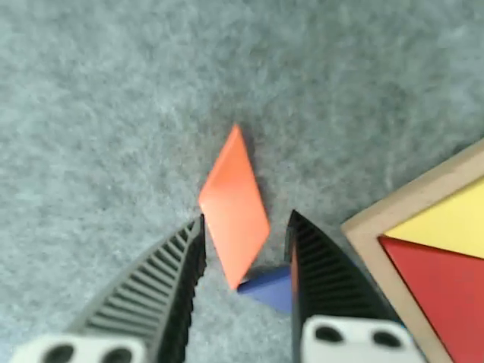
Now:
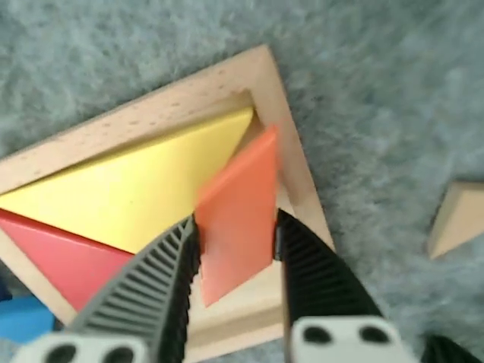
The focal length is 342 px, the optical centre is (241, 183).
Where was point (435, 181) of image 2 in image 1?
out of view
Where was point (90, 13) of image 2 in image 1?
[457, 61]
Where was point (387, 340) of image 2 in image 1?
on the gripper
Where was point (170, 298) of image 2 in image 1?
on the gripper
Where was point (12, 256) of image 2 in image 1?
[384, 278]
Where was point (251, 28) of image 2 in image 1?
out of view
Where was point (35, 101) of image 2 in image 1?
[405, 141]
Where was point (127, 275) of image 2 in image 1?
on the gripper
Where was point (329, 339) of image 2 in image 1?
on the gripper
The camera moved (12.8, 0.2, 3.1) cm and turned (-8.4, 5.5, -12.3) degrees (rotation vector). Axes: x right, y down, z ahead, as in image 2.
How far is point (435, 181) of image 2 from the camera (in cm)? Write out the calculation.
Same point in image 1: out of view, so can't triangulate
Depth by eye ≈ 13.2 cm
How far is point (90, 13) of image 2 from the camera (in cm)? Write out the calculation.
Same point in image 1: (457, 61)
Lens distortion: small
Corrected for the turn = (457, 61) rotated by (8.4, -5.5, 12.3) degrees = (449, 57)
Parallax in x = 449 − 90 = 359 px
Pixels from centre = 449 − 241 = 208 px
Depth = (focal length × move right − pixels from centre × move ahead) ÷ parallax = (342 × 12.8 − 208 × 3.1) ÷ 359 = (4377.6 − 644.8) ÷ 359 = 3732.8 ÷ 359 = 10.4 cm
